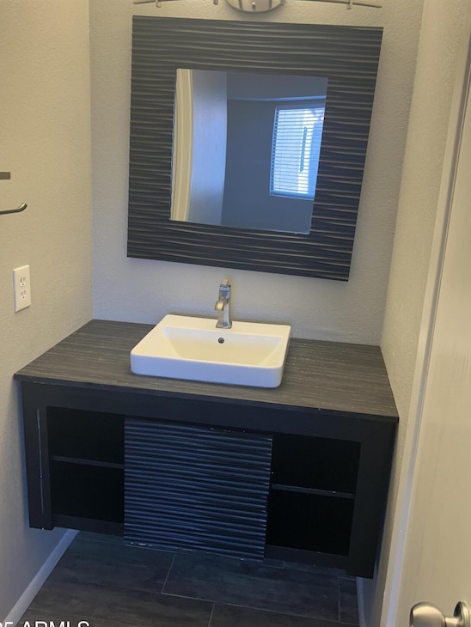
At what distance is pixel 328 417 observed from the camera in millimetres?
1499

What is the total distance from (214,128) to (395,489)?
129 centimetres

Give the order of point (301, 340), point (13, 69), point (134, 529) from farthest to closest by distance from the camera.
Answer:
1. point (301, 340)
2. point (134, 529)
3. point (13, 69)

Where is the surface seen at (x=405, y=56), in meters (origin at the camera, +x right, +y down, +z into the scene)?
(0.56, -0.85, 1.72)

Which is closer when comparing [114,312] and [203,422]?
[203,422]

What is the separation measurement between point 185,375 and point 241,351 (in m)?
0.33

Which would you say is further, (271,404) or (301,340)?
(301,340)

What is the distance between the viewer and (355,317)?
1.97 m

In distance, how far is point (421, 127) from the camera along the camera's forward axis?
1494mm

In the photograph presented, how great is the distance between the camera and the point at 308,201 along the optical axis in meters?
1.86

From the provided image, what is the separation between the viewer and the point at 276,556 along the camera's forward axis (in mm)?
1639

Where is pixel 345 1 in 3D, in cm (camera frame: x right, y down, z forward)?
(35, -98, 164)

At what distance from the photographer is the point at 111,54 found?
6.11 ft

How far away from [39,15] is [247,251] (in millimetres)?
969

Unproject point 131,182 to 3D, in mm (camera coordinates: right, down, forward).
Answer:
(-380, -482, 1950)

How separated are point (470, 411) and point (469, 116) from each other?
0.51m

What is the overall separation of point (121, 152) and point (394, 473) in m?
1.42

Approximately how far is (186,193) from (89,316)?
62cm

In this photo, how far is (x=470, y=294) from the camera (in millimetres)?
764

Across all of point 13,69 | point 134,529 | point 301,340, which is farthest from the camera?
point 301,340

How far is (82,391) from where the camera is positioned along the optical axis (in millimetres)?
1589

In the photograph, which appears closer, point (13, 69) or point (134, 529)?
point (13, 69)

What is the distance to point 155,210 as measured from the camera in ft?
6.45
